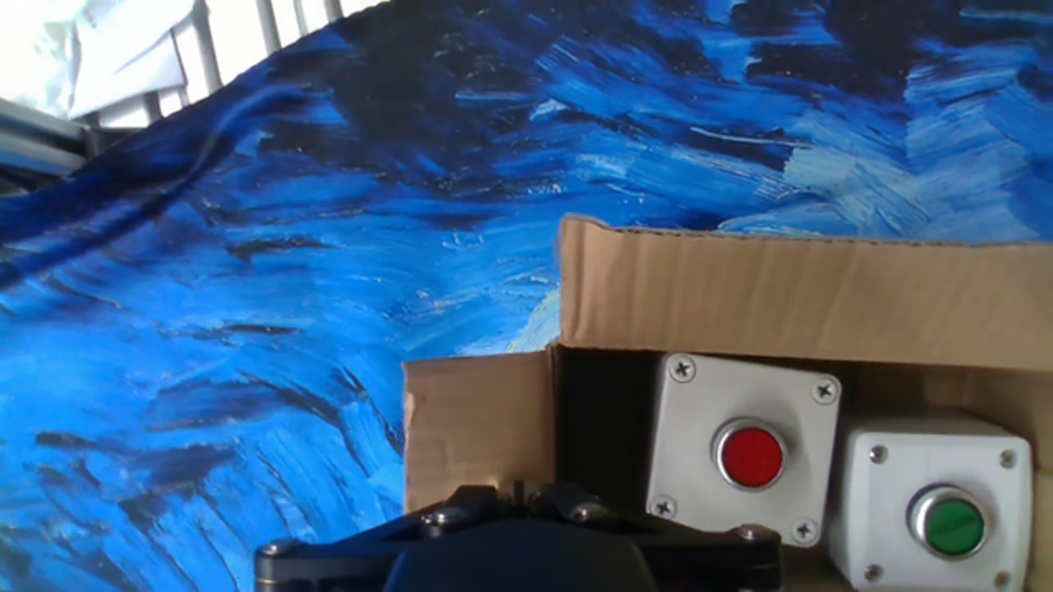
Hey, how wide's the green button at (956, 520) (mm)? 21 millimetres
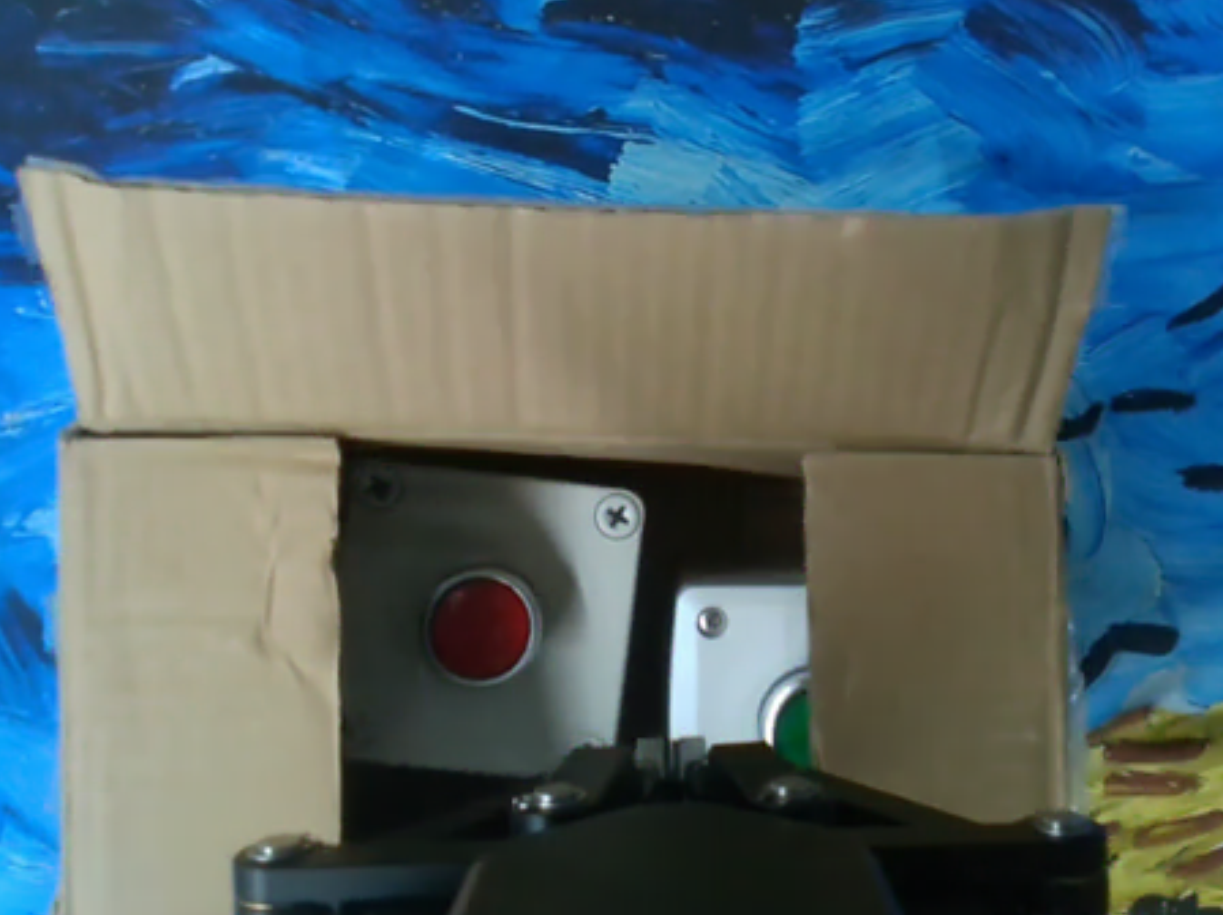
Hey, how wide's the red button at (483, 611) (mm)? 25 millimetres
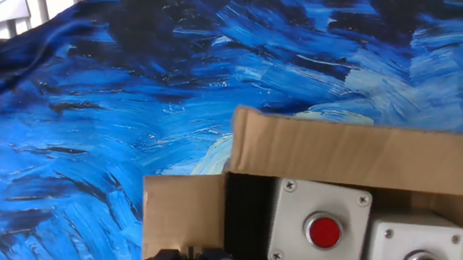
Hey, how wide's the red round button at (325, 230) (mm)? 24 millimetres
